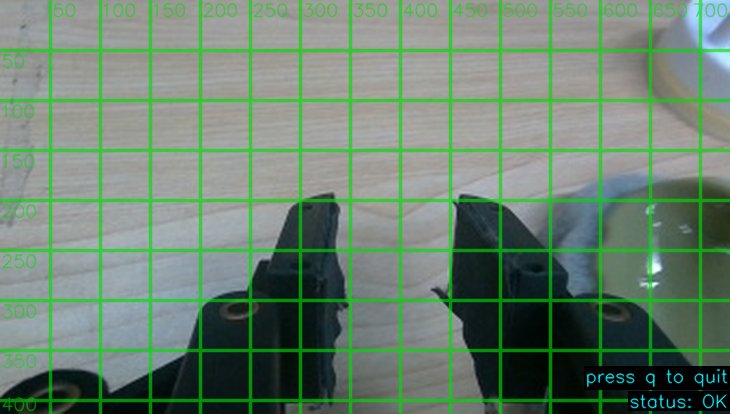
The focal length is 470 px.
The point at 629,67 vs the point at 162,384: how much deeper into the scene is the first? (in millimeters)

156

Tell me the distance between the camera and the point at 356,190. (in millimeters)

163

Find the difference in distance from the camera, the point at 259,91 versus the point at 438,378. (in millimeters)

52

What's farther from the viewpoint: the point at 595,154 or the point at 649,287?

point at 595,154

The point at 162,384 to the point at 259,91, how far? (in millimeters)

139

